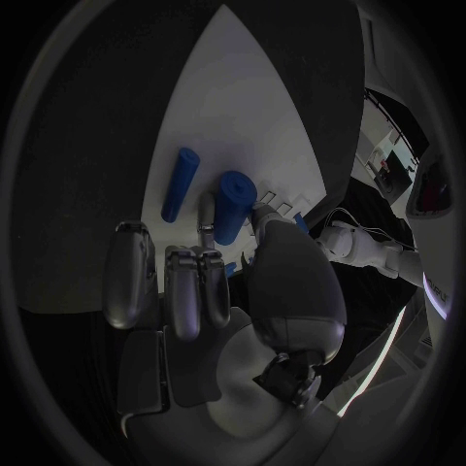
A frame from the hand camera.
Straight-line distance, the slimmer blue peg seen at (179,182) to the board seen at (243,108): 5.7 cm.
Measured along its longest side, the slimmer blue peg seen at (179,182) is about 4.9 cm.
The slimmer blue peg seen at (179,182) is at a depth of 7.7 cm.
